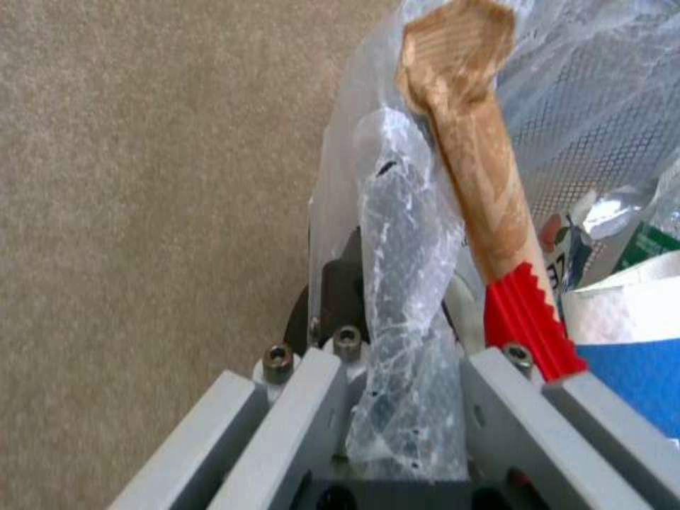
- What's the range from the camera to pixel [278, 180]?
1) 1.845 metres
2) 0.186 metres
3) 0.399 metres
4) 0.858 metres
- 3)
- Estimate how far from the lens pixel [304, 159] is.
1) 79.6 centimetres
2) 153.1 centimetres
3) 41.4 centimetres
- 3)
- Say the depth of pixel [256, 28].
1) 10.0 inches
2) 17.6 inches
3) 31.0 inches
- 2)
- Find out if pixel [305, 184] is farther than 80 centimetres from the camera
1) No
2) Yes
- 1)
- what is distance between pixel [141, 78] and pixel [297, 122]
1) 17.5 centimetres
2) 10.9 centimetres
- 1)
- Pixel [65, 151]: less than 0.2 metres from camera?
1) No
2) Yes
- 1)
